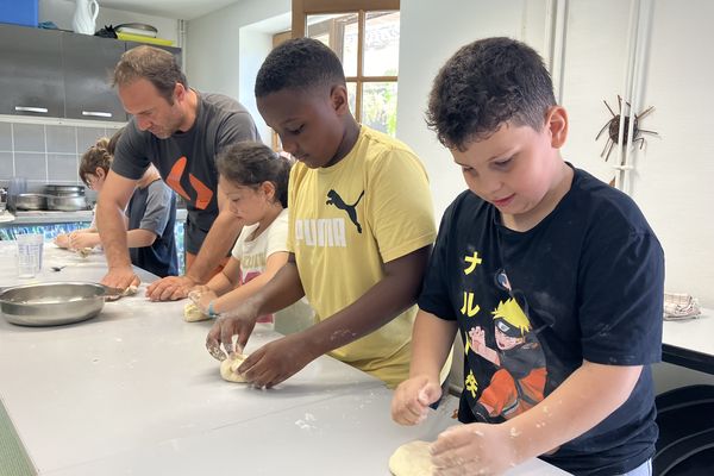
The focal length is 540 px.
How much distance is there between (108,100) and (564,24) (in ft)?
11.7

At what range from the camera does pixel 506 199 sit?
75cm

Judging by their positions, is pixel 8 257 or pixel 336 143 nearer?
pixel 336 143

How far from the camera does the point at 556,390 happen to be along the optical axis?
70cm

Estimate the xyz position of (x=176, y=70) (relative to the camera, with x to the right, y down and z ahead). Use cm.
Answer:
(-57, -52, 171)

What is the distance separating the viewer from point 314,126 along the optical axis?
102 cm

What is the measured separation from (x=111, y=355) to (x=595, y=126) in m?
2.05

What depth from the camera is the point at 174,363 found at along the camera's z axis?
106 cm

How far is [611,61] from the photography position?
222 cm

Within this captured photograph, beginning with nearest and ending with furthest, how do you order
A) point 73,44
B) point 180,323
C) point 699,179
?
point 180,323 → point 699,179 → point 73,44

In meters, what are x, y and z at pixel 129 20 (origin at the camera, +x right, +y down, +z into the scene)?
(-2.06, -1.96, 4.91)

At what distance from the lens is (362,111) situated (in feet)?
10.7

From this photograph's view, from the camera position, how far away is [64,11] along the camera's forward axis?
4555mm

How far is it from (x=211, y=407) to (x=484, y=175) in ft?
1.83

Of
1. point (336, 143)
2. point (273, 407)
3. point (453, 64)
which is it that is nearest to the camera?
point (453, 64)

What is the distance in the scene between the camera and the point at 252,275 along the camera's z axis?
1.58 metres

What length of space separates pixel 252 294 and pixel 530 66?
87 centimetres

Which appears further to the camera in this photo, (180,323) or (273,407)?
(180,323)

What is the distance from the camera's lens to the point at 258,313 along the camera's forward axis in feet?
3.78

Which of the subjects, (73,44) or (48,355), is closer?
(48,355)

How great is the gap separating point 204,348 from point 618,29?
6.62ft

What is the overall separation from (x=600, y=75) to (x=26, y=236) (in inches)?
91.6

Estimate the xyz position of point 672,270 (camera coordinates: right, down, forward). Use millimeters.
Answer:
(1213, 126, 2088)
